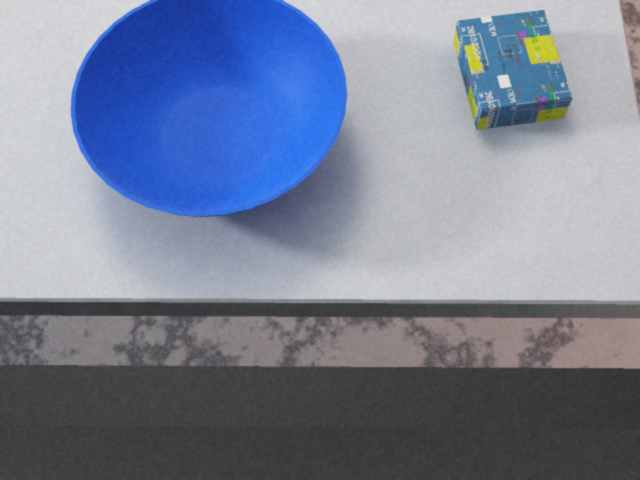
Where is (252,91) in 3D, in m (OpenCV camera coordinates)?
(-0.050, -0.110, 0.664)

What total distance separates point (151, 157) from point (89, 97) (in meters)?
0.059

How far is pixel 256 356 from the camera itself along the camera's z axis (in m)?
1.214

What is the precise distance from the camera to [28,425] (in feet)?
0.935

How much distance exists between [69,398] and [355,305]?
32.9 cm

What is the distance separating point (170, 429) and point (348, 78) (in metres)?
0.432

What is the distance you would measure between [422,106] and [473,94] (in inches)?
1.54

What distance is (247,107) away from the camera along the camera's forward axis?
0.658 meters

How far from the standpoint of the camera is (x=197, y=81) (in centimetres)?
66.7

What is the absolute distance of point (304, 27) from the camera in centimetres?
63.6

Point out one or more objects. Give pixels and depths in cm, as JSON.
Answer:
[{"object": "box", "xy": [511, 69], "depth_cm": 64.3}]

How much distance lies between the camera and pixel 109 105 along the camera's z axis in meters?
0.633

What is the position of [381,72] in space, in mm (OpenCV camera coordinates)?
(46, -126, 675)

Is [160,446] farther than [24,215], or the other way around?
[24,215]

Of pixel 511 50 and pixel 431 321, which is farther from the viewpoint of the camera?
pixel 431 321

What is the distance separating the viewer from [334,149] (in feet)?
2.121

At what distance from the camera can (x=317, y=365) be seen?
1.207 metres

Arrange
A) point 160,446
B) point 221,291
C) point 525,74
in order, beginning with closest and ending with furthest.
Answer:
point 160,446, point 221,291, point 525,74
